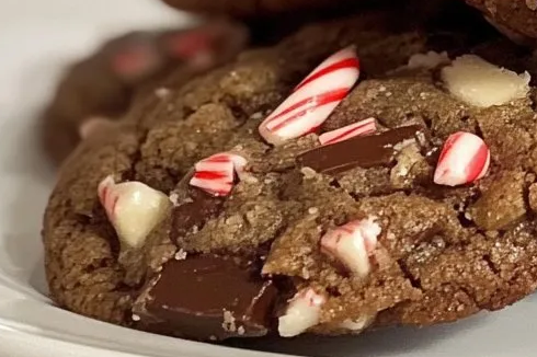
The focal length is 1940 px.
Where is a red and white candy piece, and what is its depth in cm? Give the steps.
Location: (312, 99)
Endpoints: (266, 141), (357, 55)
Size in the image = √((357 - 266)² + (141 - 55)²) = 125 px
Actual size ≈ 1.6 cm
Depth = focal length · actual size / size in the image = 1940 · 1.6 / 125 = 24.8 cm
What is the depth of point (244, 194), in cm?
23.7
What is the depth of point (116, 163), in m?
0.26
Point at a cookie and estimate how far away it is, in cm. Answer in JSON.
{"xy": [363, 180], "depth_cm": 23.6}
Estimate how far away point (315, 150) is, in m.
0.24
